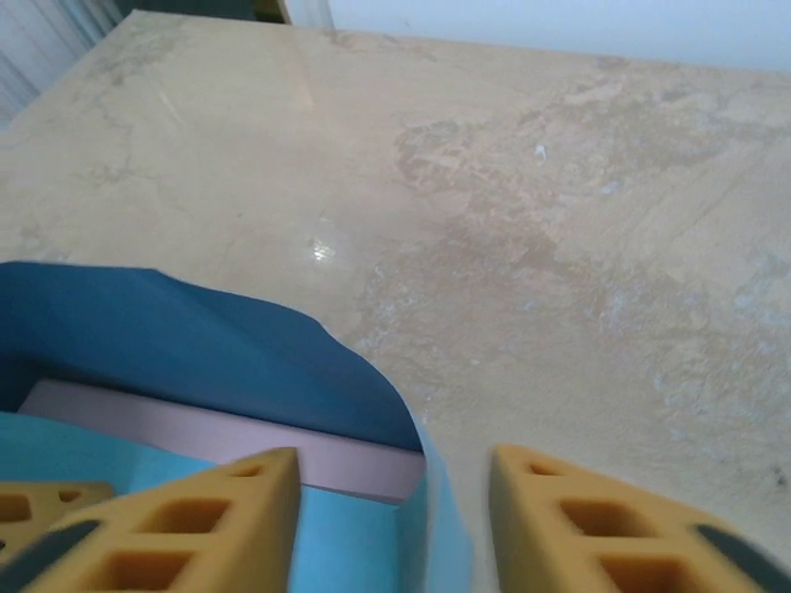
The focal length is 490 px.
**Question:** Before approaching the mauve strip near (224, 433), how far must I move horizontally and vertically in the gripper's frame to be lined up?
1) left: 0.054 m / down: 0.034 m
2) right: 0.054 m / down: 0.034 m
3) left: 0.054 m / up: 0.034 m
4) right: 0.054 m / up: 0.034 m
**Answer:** 1) left: 0.054 m / down: 0.034 m

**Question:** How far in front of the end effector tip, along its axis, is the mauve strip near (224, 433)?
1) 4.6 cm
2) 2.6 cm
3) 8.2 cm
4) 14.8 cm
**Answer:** 1) 4.6 cm

